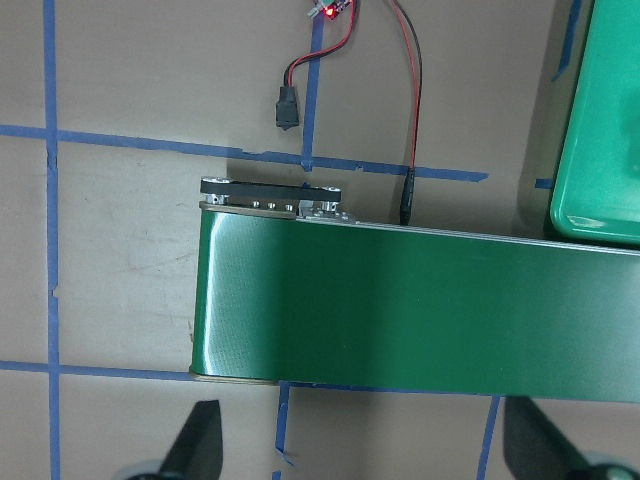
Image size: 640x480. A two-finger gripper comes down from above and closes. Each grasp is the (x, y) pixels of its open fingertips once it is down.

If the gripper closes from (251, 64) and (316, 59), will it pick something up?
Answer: No

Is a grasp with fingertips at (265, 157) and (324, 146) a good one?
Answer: No

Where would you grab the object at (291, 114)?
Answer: [[265, 107], [309, 107]]

